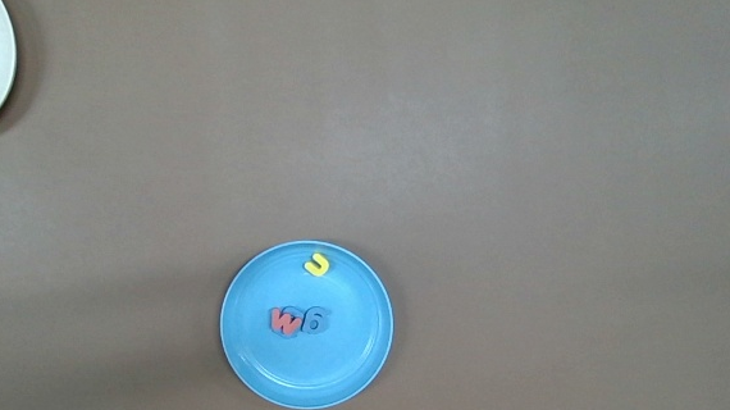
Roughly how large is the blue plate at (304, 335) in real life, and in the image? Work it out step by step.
Physical size ≈ 19.7 cm
Edges: (220, 324), (392, 324)
Apparent size = 392 - 220 = 172 px
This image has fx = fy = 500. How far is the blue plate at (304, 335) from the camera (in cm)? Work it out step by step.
Distance from the camera = focal length * physical size / apparent size = 500 * 19.7 / 172 = 57.3 cm
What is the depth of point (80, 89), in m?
0.549
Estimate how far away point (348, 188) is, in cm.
56.9
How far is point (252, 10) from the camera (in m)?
0.540
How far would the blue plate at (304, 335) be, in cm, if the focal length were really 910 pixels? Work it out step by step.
Distance from the camera = focal length * physical size / apparent size = 910 * 19.7 / 172 = 104.2 cm
